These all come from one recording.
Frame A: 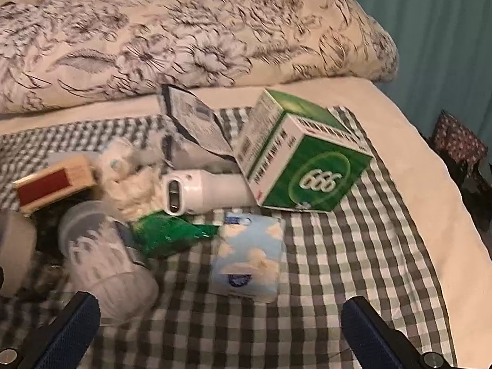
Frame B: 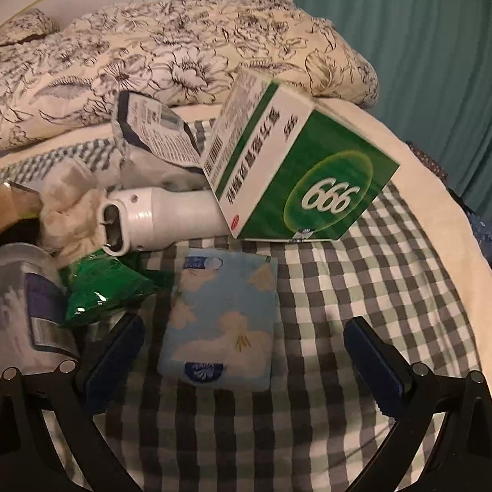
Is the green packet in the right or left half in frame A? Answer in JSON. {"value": "left"}
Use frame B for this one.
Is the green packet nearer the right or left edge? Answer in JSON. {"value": "left"}
